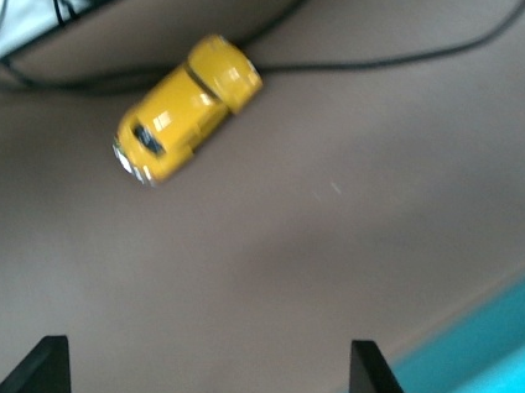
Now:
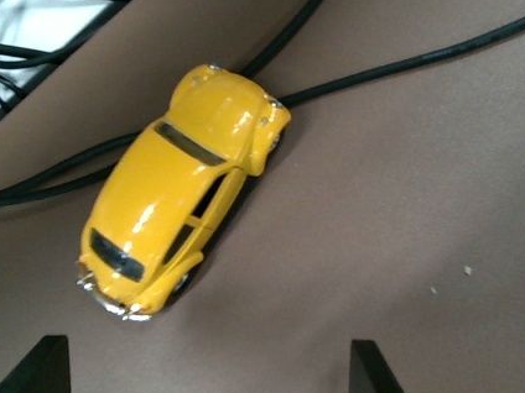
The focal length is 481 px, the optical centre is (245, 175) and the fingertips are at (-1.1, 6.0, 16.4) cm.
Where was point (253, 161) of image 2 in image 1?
[235, 104]
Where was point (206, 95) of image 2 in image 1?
[215, 56]
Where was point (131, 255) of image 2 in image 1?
[158, 142]
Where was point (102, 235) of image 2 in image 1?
[143, 126]
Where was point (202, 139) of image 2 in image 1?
[210, 83]
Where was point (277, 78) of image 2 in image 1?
[257, 53]
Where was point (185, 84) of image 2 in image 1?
[202, 44]
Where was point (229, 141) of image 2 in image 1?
[225, 89]
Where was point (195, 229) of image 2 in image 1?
[197, 136]
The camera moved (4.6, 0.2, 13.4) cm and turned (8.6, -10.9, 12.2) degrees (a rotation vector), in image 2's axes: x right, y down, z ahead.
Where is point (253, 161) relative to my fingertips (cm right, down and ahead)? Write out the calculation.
Match in image 1: (235, 104)
Lens distortion: small
Without the rotation = (235, 104) rotated by (-8.6, 10.9, -12.2) degrees = (319, 170)
Shift in x = 319 - 253 = 66 px
Pixels from centre = 319 - 245 = 74 px
Depth = (focal length × move right - pixels from centre × move ahead) / shift = (481 × 4.6 - 74 × 13.4) / 66 = (2212.6 - 991.6) / 66 = 1221 / 66 = 18.5 cm
Right of the camera = (x - centre x) × depth / focal length = (253 - 245) × 18.5 / 481 = 0.3 cm
Down from the camera = (y - centre y) × depth / focal length = (161 - 175) × 18.5 / 481 = -0.5 cm
Offset = (right, down, depth) - fingertips = (0.3, -0.5, 18.5) - (-1.1, 6.0, 16.4) = (1.4, -6.5, 2.1) cm
Would closing now pinch that exact spot? no
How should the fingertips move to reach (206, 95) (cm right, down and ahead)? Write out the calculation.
Match in image 1: (215, 56)
Lens distortion: small
Without the rotation = (215, 56) rotated by (-8.6, 10.9, -12.2) degrees = (290, 129)
Shift in x = 290 - 206 = 84 px
Pixels from centre = 290 - 245 = 45 px
Depth = (focal length × move right - pixels from centre × move ahead) / shift = (481 × 4.6 - 45 × 13.4) / 84 = (2212.6 - 603) / 84 = 1609.6 / 84 = 19.2 cm
Right of the camera = (x - centre x) × depth / focal length = (206 - 245) × 19.2 / 481 = -1.6 cm
Down from the camera = (y - centre y) × depth / focal length = (95 - 175) × 19.2 / 481 = -3.2 cm
Offset = (right, down, depth) - fingertips = (-1.6, -3.2, 19.2) - (-1.1, 6.0, 16.4) = (-0.5, -9.2, 2.8) cm
Would closing now pinch that exact spot? no
